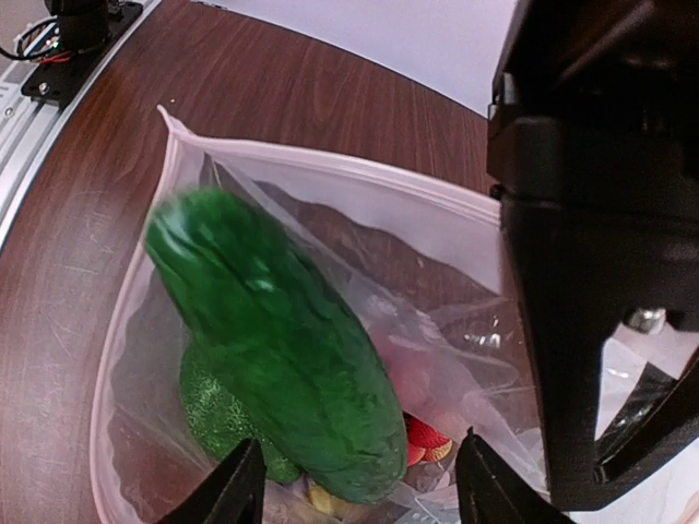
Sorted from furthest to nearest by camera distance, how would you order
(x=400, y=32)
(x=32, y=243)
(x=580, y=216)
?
(x=400, y=32)
(x=32, y=243)
(x=580, y=216)

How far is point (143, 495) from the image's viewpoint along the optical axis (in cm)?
21.4

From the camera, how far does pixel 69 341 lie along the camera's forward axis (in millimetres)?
230

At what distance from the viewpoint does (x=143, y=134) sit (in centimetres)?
31.6

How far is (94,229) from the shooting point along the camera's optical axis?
10.53 inches

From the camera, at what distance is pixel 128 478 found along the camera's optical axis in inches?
8.43

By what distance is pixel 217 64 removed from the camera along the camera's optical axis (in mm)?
384

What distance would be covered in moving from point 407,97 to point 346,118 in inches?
5.12

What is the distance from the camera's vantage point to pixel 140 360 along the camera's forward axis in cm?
25.3

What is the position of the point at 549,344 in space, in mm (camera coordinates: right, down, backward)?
(25, 11, -43)

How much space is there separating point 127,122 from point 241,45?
192mm

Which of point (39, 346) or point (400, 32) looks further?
point (400, 32)

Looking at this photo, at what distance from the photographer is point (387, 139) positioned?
454mm

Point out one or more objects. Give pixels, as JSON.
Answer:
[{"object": "green pepper", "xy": [218, 419]}, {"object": "green cucumber", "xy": [284, 359]}, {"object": "strawberry", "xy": [419, 437]}]

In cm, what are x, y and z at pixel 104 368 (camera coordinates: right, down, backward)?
(-19.7, 8.6, -23.7)

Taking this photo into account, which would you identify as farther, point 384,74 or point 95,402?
point 384,74

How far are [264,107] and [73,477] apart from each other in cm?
41.1

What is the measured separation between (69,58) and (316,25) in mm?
351
